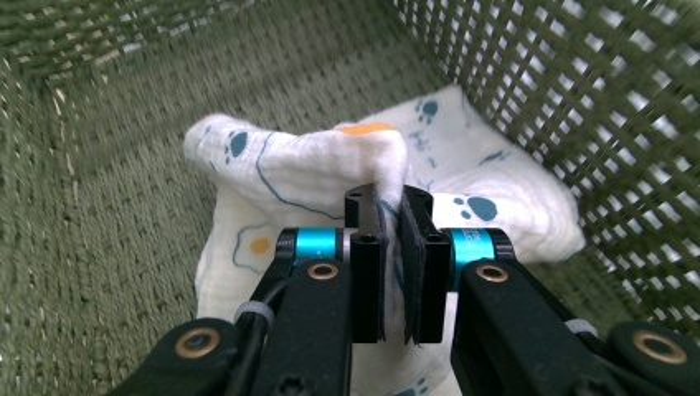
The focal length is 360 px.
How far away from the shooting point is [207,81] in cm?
25.3

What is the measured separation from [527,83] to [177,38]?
9.73 inches

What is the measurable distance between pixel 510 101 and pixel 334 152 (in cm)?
12.4

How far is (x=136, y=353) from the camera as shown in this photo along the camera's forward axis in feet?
0.602

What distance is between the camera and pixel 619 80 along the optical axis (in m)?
0.135

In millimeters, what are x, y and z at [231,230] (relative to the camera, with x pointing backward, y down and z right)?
(-187, 17, -62)

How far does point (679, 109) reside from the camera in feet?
0.397

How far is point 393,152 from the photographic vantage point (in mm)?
115

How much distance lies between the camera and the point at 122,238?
0.210 metres

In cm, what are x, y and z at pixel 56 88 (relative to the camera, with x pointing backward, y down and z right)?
(-25.7, -7.9, -21.2)

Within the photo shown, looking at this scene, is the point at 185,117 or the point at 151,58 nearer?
the point at 185,117

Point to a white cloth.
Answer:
(331, 155)

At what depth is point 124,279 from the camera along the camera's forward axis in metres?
0.200

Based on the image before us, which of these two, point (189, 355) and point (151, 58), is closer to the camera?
point (189, 355)

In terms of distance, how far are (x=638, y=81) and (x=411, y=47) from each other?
0.155 metres

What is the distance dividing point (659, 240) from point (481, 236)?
0.118 metres

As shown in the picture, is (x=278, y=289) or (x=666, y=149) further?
(x=666, y=149)

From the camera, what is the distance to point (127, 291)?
199 millimetres
